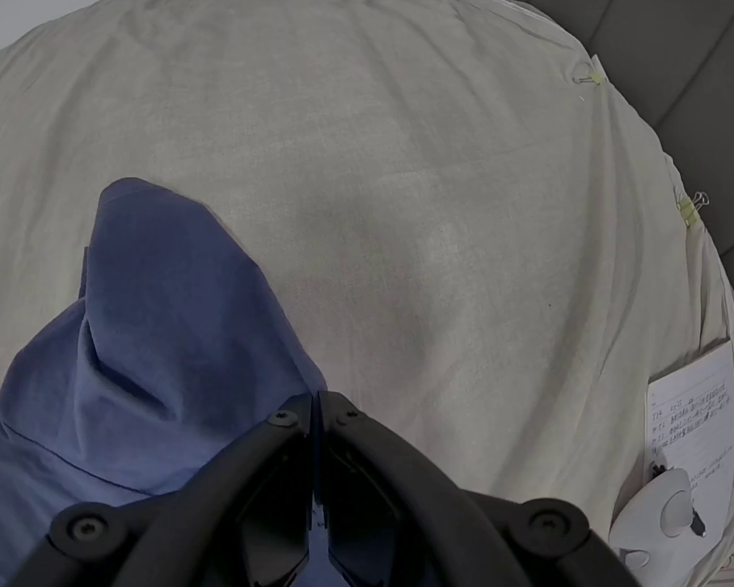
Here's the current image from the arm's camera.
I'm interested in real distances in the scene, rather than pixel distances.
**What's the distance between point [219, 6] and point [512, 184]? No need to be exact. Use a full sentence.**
Point [512, 184] lies at a distance from point [219, 6] of about 0.42 metres.

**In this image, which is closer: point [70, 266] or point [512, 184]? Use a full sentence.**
Out of point [70, 266] and point [512, 184], closest to the camera is point [70, 266].

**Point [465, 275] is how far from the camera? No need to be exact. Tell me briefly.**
Measured from the camera, point [465, 275] is 0.17 metres away.

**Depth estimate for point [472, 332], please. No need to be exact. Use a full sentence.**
Seen from the camera, point [472, 332] lies at a depth of 0.16 metres.

